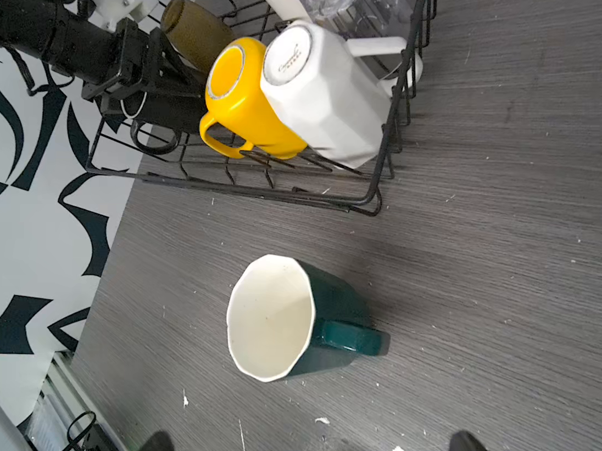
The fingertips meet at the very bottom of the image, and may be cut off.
sideways offset the handle located at (345, 336) vs gripper
=> right: 1.7 cm
how much up/down does the arm need to go, in the gripper frame, to face the yellow mug located at (239, 107) straight on
=> up: 3.8 cm
What is the remaining forward travel for the fingers to reach the yellow mug located at (239, 107)?
=> around 27.8 cm
For the next grasp on the green mug located at (297, 315), shift left or shift right?
=> left
